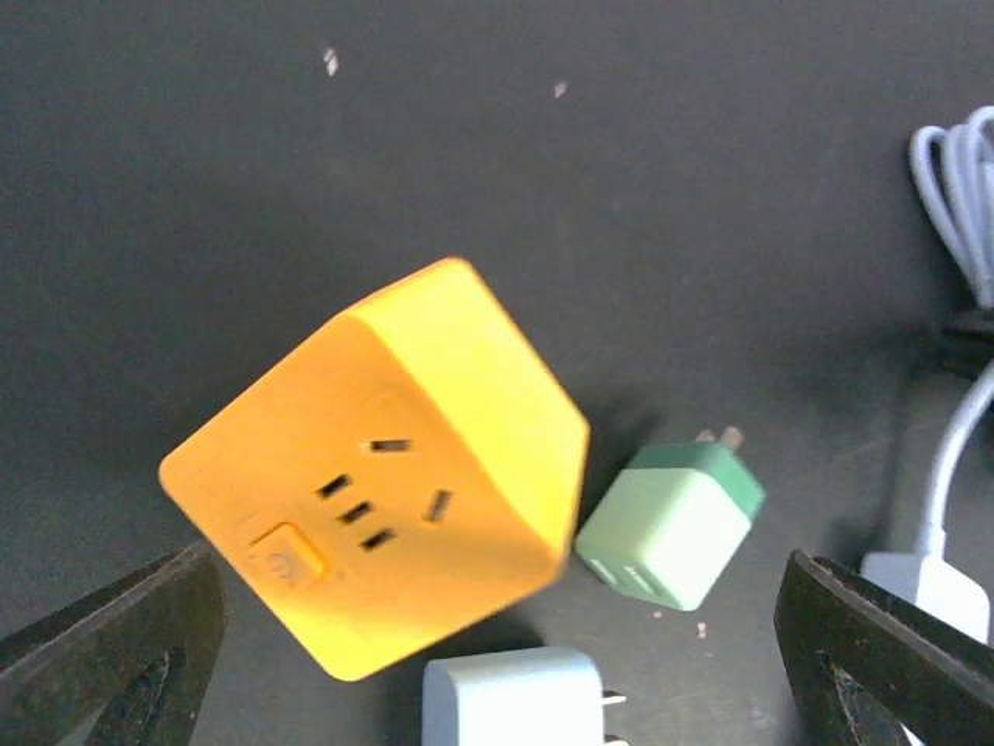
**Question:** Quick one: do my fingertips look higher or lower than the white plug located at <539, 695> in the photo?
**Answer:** higher

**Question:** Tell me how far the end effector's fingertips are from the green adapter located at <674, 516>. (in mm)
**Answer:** 88

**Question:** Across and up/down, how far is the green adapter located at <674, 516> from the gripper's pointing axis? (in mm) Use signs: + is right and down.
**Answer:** 48, 37

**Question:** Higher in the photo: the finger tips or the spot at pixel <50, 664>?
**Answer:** the finger tips

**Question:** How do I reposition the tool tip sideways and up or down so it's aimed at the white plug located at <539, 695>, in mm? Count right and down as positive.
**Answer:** 10, 70

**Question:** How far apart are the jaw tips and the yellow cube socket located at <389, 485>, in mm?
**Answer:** 26

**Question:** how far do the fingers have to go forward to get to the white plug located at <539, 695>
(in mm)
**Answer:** 34

